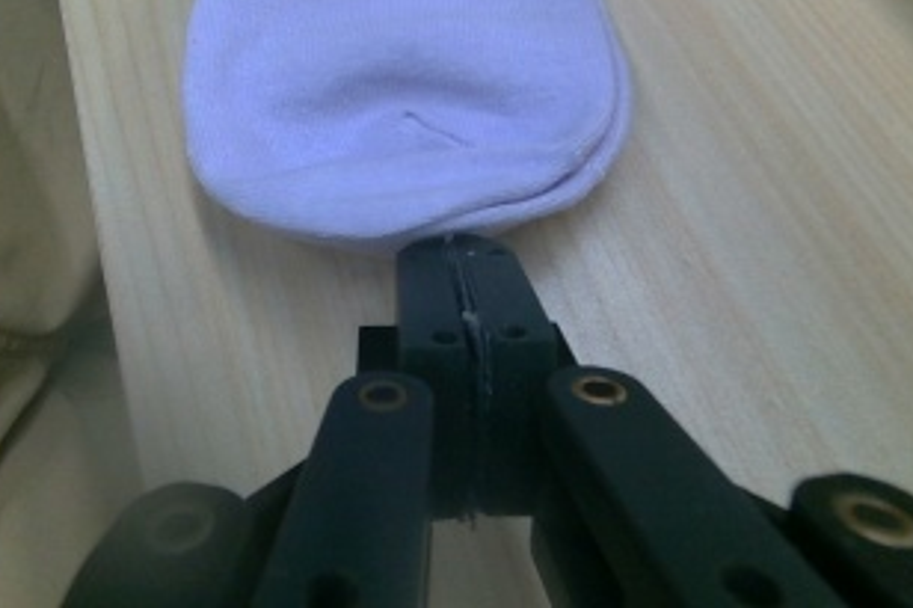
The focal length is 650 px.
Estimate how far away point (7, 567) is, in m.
0.18
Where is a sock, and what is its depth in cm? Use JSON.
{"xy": [410, 81], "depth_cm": 12.2}
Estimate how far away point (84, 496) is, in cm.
19.9
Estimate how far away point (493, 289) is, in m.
0.08
